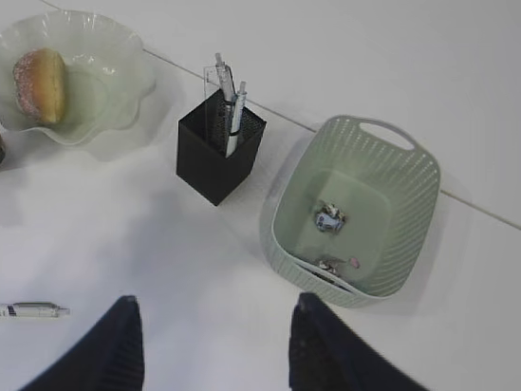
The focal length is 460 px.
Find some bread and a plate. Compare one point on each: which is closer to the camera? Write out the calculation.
Bread: pixel (42, 83), depth ≈ 58.4 cm
Plate: pixel (69, 76), depth ≈ 66.7 cm
Compare the depths: 58.4 < 66.7
Closer to the camera: bread
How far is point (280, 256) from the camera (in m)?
0.487
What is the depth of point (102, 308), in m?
0.520
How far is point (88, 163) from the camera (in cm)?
60.5
